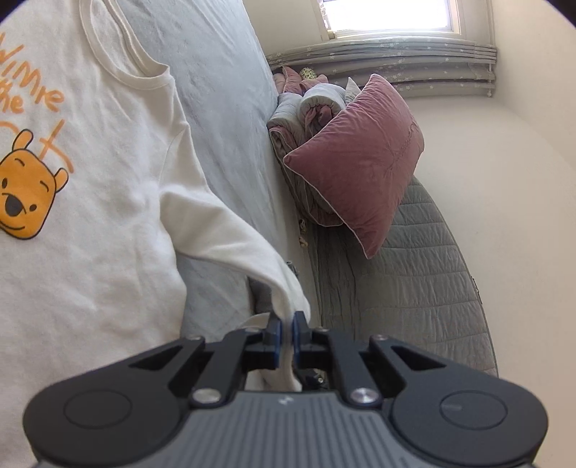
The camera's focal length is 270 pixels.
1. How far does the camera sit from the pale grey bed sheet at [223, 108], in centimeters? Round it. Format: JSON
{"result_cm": 43}
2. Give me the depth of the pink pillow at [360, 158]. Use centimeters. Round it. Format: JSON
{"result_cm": 73}
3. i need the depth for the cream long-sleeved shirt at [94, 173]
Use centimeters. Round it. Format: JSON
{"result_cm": 15}
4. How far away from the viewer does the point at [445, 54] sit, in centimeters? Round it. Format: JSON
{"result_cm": 159}
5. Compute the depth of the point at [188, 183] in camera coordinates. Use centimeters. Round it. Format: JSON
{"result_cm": 24}
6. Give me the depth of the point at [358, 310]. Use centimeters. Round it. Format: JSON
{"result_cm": 88}
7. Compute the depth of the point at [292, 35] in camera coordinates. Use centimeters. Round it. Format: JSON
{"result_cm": 167}
